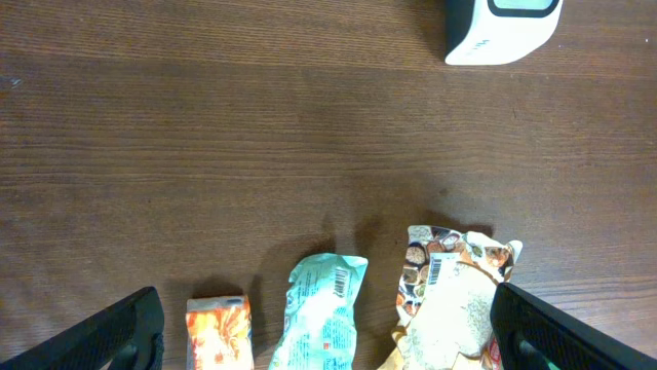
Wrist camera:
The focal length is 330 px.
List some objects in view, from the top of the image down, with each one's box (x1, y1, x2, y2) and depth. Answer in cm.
- white electronic device: [446, 0, 563, 66], 28.7 cm
- brown patterned snack bag: [380, 226, 523, 370], 33.0 cm
- light blue plastic packet: [269, 253, 368, 370], 28.9 cm
- orange snack packet: [186, 296, 254, 370], 27.6 cm

